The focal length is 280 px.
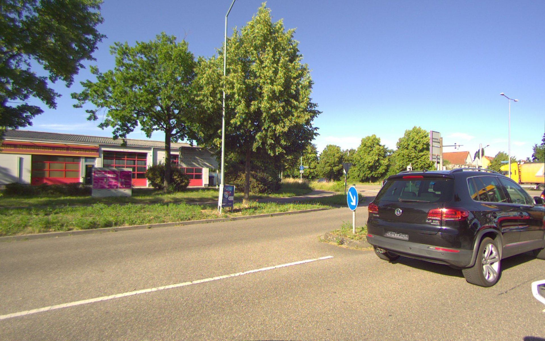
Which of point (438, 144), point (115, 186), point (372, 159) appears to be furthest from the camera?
point (372, 159)

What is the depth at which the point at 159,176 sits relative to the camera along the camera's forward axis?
19561 mm

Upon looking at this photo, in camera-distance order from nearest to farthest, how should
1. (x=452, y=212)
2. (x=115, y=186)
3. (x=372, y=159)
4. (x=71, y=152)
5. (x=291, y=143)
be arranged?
(x=452, y=212), (x=291, y=143), (x=115, y=186), (x=71, y=152), (x=372, y=159)

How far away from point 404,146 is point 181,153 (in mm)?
54375

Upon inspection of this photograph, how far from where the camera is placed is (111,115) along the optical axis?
15.2 metres

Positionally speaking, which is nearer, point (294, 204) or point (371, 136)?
point (294, 204)

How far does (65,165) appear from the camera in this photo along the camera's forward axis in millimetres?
25644

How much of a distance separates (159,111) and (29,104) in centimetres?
685

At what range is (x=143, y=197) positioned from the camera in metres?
16.3

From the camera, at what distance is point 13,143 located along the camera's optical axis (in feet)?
77.0

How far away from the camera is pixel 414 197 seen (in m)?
4.12

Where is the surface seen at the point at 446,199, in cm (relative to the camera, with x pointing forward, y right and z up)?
(400, 247, -37)

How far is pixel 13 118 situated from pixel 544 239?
22.3m

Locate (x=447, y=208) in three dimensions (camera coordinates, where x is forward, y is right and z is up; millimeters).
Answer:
(3839, 2372, -474)

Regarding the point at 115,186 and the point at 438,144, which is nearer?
the point at 115,186

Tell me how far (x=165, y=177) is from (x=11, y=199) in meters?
7.83

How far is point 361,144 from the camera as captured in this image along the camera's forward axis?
71560 mm

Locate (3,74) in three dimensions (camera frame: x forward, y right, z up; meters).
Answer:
(8.04, -7.80, 2.70)

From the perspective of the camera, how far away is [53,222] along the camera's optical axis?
818cm

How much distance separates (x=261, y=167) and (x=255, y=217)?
12.6 m

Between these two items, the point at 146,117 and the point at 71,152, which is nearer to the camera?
the point at 146,117

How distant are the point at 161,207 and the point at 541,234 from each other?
37.4 feet

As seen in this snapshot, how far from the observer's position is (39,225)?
791 cm
